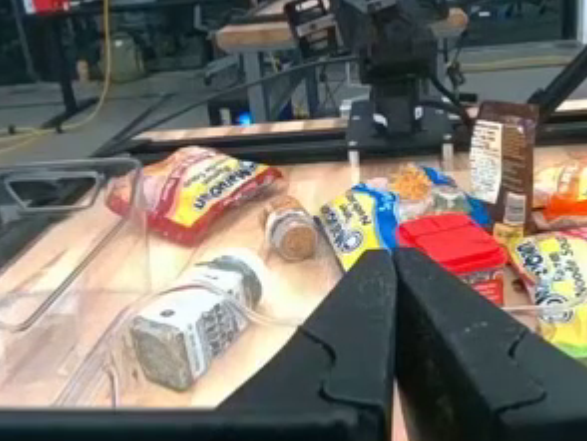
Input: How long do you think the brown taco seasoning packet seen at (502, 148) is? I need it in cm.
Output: 10.3 cm.
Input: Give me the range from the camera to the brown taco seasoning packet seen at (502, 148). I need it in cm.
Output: 53.6 cm.
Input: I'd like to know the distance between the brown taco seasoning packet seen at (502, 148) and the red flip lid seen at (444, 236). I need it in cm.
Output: 17.1 cm.
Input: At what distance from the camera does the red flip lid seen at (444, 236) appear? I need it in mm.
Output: 391 mm.
